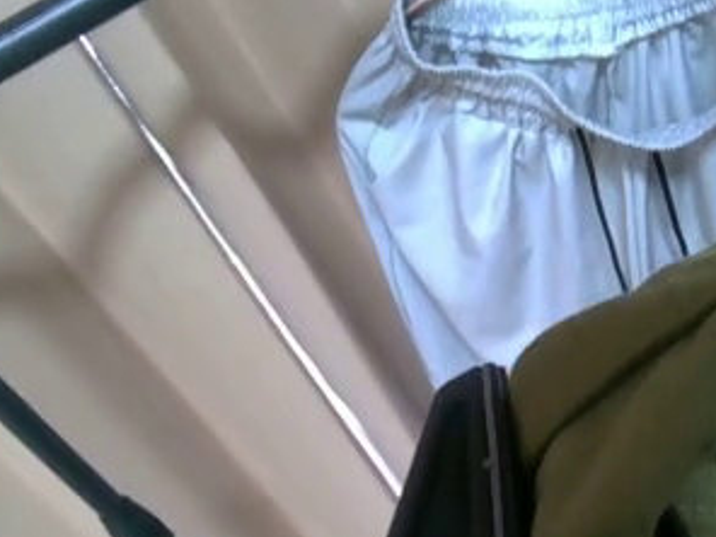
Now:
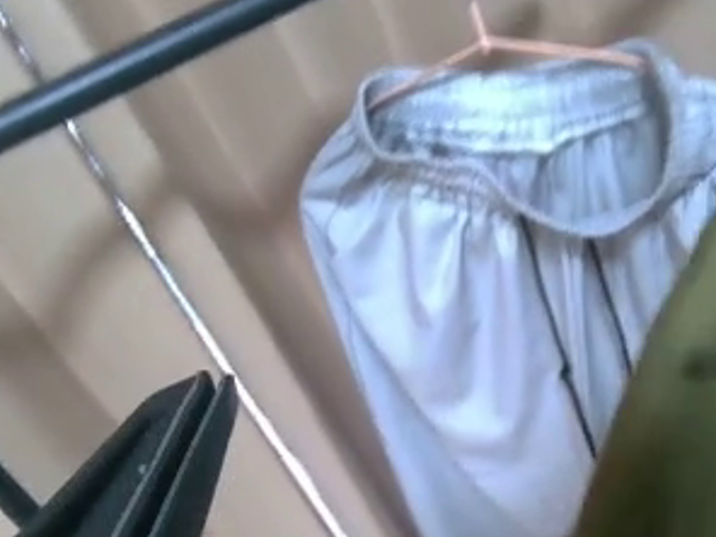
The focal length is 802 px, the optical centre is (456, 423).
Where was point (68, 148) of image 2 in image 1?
[87, 70]
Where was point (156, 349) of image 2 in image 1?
[192, 286]
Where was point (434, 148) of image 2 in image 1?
[480, 57]
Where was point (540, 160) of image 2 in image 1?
[599, 65]
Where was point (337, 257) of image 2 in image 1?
[377, 183]
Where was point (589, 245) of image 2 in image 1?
[653, 161]
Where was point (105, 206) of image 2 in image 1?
[130, 133]
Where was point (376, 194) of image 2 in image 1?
[418, 112]
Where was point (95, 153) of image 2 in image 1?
[115, 75]
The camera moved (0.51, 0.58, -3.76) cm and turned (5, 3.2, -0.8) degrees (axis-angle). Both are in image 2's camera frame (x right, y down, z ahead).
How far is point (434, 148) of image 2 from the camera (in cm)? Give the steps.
In image 1: (480, 57)
Lens distortion: small
Corrected for the turn = (480, 57) rotated by (-5, -3.2, 0.8) degrees = (440, 139)
Parallax in y = 139 - 148 = -9 px, too small to triangulate
Depth ≈ 59.8 cm
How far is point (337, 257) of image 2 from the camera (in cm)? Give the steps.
In image 1: (377, 183)
Lens distortion: small
Corrected for the turn = (377, 183) rotated by (-5, -3.2, 0.8) degrees = (337, 255)
Parallax in y = 255 - 257 = -2 px, too small to triangulate
Depth ≈ 69.4 cm
